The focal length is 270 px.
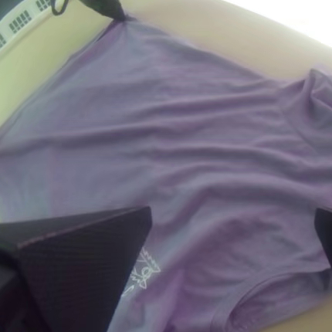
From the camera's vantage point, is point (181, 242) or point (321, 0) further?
point (321, 0)

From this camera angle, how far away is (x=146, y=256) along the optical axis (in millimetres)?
298

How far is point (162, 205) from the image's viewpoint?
1.036 feet

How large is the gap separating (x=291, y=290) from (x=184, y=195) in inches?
6.44

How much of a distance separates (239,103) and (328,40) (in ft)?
0.729

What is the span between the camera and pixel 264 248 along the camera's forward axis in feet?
0.879

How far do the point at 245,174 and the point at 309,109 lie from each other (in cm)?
13.0

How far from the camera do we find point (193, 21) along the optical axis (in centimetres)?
45.7

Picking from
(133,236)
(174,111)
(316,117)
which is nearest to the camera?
(133,236)

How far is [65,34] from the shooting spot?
0.565 meters

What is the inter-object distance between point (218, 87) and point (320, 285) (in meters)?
0.299

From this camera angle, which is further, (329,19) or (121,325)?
(329,19)

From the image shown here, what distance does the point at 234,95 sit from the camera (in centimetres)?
35.6

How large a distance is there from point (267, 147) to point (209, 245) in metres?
0.141

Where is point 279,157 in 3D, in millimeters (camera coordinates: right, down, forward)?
(136, -10, 302)

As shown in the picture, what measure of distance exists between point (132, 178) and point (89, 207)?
7.3cm

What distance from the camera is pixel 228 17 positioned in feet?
1.446

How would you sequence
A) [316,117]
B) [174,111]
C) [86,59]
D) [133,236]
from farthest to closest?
[86,59] > [174,111] > [316,117] > [133,236]

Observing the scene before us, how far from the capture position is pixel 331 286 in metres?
0.226

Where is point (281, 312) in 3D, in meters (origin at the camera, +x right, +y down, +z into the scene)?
(0.112, 0.161, 0.234)

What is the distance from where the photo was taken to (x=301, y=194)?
0.905ft

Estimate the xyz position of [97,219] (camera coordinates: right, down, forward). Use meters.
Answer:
(-0.021, 0.016, 0.079)

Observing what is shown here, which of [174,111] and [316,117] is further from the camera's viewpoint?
[174,111]
